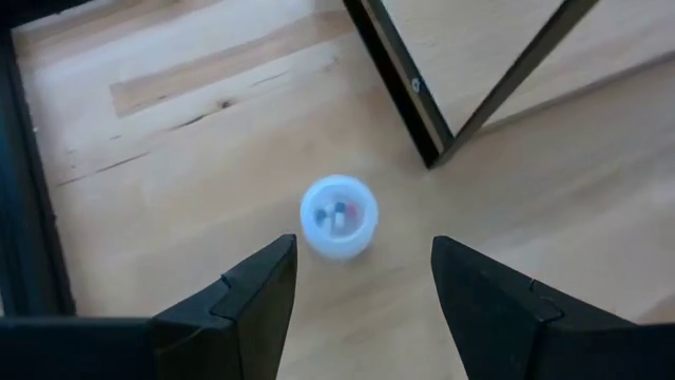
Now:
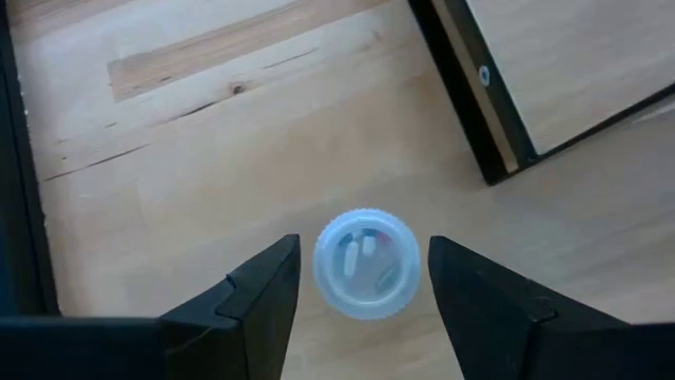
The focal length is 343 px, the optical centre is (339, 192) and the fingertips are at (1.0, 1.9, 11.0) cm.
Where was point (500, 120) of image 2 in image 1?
[429, 116]
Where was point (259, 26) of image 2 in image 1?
[241, 54]
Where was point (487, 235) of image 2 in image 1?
[432, 209]
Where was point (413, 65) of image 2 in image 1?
[365, 81]
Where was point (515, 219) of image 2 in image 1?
[451, 195]
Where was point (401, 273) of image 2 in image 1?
[365, 225]
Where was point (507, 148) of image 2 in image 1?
[436, 136]
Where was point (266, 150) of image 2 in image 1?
[251, 152]
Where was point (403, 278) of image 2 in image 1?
[366, 228]
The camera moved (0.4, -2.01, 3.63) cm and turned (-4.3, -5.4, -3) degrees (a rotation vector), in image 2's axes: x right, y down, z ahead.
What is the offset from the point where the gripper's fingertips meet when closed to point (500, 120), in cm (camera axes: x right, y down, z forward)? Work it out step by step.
In image 1: (429, 116)
Lens distortion: small, but there's too little parallax to triangulate reliably
Depth ≈ 12.6 cm
Right of the camera = (x − centre x) × depth / focal length = (500 − 339) × 12.6 / 343 = 5.9 cm
Down from the camera = (y − centre y) × depth / focal length = (120 − 192) × 12.6 / 343 = -2.6 cm
From the fingertips = (right, down, depth) − fingertips = (5.9, -2.6, 12.6) − (1.0, 1.9, 11.0) = (4.9, -4.5, 1.6) cm
Would closing now pinch that exact spot? no
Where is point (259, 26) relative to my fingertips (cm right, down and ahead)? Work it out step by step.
In image 1: (241, 54)
Lens distortion: small
With the camera's turn undone = (241, 54) rotated by (4.3, 5.4, 3) degrees = (280, 22)
Disparity in x = 280 − 259 = 21 px
Pixels from centre = 280 − 339 = -59 px
Depth = (focal length × move right − pixels from centre × move ahead) / disparity = (343 × 0.4 − (-59) × 3.63) / 21 = (137.2 − (-214.17)) / 21 = 351.37 / 21 = 16.7 cm
Right of the camera = (x − centre x) × depth / focal length = (259 − 339) × 16.7 / 343 = -3.9 cm
Down from the camera = (y − centre y) × depth / focal length = (26 − 192) × 16.7 / 343 = -8.1 cm
From the fingertips = (right, down, depth) − fingertips = (-3.9, -8.1, 16.7) − (1.0, 1.9, 11.0) = (-4.9, -10.0, 5.7) cm
Would closing now pinch that exact spot? no
